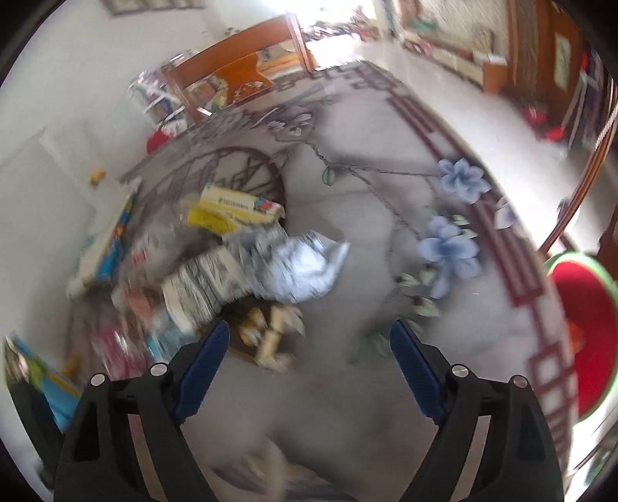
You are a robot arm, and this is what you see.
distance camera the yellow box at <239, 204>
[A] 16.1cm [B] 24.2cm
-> [B]
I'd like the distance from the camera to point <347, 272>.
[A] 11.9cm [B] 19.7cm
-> [B]
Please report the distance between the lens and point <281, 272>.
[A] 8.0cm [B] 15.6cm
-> [B]
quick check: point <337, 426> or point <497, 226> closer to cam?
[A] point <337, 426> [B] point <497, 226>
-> [A]
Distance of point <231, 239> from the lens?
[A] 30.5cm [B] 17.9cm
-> [B]
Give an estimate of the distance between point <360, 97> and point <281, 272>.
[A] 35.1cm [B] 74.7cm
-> [A]
